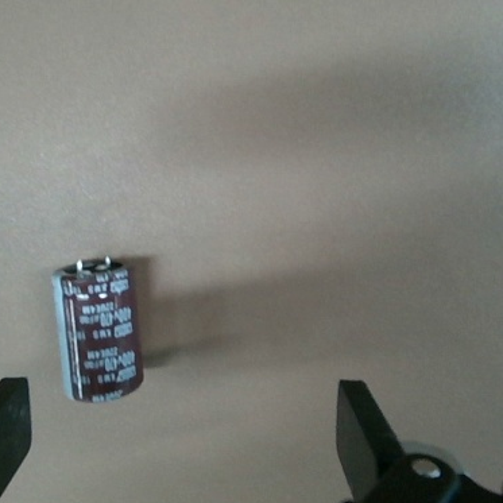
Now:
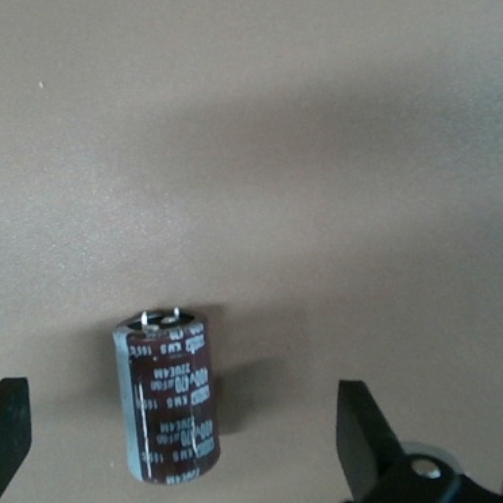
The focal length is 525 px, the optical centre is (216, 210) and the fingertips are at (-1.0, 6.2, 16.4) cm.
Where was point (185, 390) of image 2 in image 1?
[109, 324]
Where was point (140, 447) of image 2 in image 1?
[72, 371]
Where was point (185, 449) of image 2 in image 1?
[108, 374]
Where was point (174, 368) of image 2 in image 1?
[100, 306]
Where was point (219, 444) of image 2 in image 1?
[142, 372]
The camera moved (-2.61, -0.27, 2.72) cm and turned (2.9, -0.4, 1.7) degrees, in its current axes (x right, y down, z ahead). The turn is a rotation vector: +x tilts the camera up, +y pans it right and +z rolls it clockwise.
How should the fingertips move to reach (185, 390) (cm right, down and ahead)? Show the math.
Same point in image 1: (109, 324)
Lens distortion: small
Corrected for the turn = (109, 324) rotated by (-2.9, 0.4, -1.7) degrees = (115, 355)
Parallax in x = 115 − 185 = -70 px
Pixels from centre = 115 − 216 = -101 px
Depth = (focal length × move right − pixels from centre × move ahead) / parallax = (525 × (-2.61) − (-101) × 2.72) / (-70) = (-1370.25 − (-274.72)) / (-70) = -1095.53 / (-70) = 15.7 cm
Right of the camera = (x − centre x) × depth / focal length = (185 − 216) × 15.7 / 525 = -0.9 cm
Down from the camera = (y − centre y) × depth / focal length = (390 − 210) × 15.7 / 525 = 5.4 cm
Offset = (right, down, depth) − fingertips = (-0.9, 5.4, 15.7) − (-1.0, 6.2, 16.4) = (0.1, -0.8, -0.7) cm
Is that point where the fingertips would close? yes
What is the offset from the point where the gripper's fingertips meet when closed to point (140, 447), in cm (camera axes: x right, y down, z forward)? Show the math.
Same point in image 1: (72, 371)
Lens distortion: small
Corrected for the turn = (72, 371) rotated by (-2.9, 0.4, -1.7) degrees = (79, 404)
Parallax in x = 79 − 140 = -61 px
Pixels from centre = 79 − 216 = -137 px
Depth = (focal length × move right − pixels from centre × move ahead) / parallax = (525 × (-2.61) − (-137) × 2.72) / (-61) = (-1370.25 − (-372.64)) / (-61) = -997.61 / (-61) = 16.4 cm
Right of the camera = (x − centre x) × depth / focal length = (140 − 216) × 16.4 / 525 = -2.4 cm
Down from the camera = (y − centre y) × depth / focal length = (447 − 210) × 16.4 / 525 = 7.4 cm
Offset = (right, down, depth) − fingertips = (-2.4, 7.4, 16.4) − (-1.0, 6.2, 16.4) = (-1.4, 1.2, 0.0) cm
Is that point where the fingertips would close? maybe
